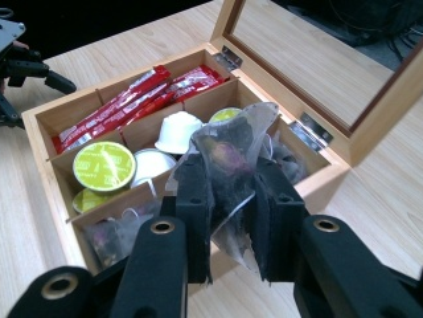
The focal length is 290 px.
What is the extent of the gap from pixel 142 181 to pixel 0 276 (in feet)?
0.541

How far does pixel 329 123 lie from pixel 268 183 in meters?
0.195

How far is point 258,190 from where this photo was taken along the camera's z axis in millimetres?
87

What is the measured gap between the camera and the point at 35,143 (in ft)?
0.863

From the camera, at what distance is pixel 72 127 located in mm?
307

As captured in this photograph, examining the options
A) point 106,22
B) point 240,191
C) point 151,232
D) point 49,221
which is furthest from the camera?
point 106,22

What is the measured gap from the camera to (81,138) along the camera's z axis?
0.289 metres

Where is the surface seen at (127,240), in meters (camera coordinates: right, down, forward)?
(-0.063, 0.061, 0.212)

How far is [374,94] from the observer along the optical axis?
231 mm

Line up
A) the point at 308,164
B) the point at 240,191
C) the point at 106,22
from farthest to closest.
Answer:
1. the point at 106,22
2. the point at 308,164
3. the point at 240,191

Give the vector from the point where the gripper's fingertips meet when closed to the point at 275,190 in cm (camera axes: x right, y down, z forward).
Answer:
(1.3, 0.2, -3.2)

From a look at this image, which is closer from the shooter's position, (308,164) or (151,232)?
(151,232)

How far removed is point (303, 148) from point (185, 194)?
0.207 meters

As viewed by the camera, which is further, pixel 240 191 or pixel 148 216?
pixel 148 216

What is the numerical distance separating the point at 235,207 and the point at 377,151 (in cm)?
31.6

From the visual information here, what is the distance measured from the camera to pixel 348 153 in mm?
245

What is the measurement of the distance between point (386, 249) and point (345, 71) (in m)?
0.172

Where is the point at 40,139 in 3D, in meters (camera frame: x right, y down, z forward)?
(-0.162, -0.018, 0.265)

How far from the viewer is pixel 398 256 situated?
0.890 feet

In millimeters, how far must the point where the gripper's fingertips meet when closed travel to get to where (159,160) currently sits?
165

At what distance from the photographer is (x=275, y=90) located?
289 millimetres

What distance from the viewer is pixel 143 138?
29.5cm

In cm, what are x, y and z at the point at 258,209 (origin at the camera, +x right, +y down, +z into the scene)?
(1.4, 1.5, 8.7)

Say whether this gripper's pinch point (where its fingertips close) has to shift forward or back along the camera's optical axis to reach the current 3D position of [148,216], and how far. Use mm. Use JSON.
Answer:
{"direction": "forward", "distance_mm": 120}

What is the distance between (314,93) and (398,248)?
0.545 ft

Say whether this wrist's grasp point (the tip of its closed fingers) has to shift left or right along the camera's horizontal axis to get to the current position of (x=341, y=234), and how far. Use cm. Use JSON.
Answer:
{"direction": "right", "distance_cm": 2.5}

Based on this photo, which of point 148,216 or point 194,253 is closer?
point 194,253
